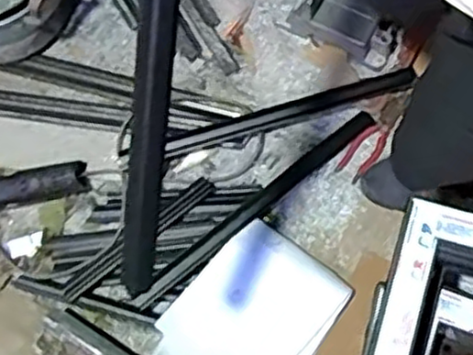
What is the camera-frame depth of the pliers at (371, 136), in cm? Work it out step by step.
Edge pixels: (398, 94), (354, 182)
True span across the line of sight: about 17.9 cm
Span in the image = sqrt((398 - 354)^2 + (182 - 94)^2) = 98 px
Focal length: about 720 px
Depth = focal length * true span / span in the image = 720 * 17.9 / 98 = 131.5 cm
